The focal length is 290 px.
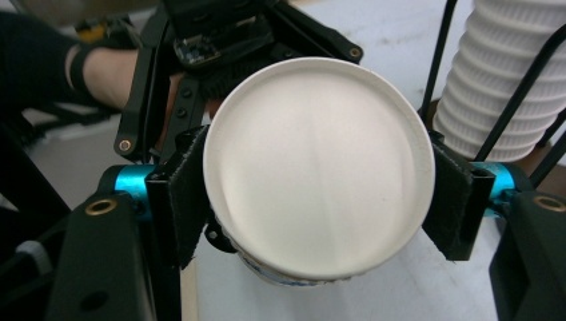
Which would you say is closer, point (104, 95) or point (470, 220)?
point (470, 220)

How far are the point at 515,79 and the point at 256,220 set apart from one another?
0.640 feet

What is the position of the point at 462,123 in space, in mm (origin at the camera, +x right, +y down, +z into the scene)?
(138, -28, 222)

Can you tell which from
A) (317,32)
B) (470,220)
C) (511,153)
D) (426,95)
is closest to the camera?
(470,220)

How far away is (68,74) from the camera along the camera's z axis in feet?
0.747

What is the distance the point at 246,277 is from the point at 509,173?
17.0cm

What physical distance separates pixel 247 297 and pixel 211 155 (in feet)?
0.480

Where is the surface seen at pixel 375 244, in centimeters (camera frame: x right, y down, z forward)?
(2.4, 2.2, 7.5)

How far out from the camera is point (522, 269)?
0.064m

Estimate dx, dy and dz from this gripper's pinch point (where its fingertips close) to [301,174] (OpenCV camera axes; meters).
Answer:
(-0.004, -0.003, -0.033)

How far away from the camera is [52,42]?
0.772 ft

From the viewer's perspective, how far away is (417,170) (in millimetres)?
81

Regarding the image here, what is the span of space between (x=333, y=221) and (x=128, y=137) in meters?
0.102

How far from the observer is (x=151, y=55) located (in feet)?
0.442

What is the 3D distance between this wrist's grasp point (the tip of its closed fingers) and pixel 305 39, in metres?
0.078

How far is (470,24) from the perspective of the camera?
0.632 feet

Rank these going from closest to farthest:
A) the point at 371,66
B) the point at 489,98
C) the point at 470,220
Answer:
the point at 470,220 < the point at 489,98 < the point at 371,66

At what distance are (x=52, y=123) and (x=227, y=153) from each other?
1798 mm

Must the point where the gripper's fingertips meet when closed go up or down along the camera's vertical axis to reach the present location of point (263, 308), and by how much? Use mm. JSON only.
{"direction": "down", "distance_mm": 89}

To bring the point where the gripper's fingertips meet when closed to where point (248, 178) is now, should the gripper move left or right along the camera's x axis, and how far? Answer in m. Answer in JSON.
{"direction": "left", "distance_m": 0.018}

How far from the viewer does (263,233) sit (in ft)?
0.244

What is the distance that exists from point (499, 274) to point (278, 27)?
0.138 metres

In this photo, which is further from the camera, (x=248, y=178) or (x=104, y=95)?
(x=104, y=95)

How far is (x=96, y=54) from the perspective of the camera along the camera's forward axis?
217 mm

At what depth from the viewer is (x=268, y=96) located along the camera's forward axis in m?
0.084

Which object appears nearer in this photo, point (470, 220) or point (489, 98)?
point (470, 220)

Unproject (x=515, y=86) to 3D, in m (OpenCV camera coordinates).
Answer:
(0.147, -0.046, 0.181)
